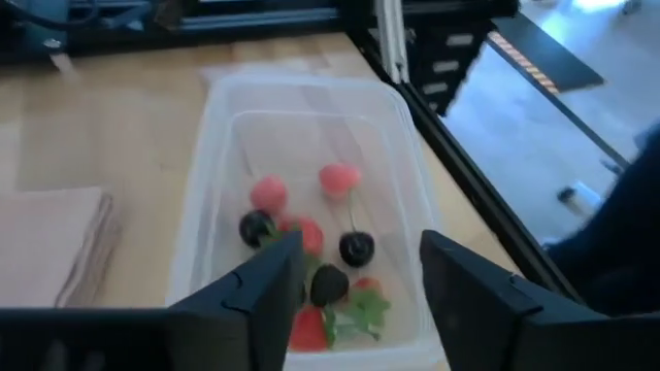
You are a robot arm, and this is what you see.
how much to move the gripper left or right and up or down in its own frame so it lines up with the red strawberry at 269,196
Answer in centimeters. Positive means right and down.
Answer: [-5.6, 3.2]
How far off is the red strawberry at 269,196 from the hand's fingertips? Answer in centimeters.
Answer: 14.3
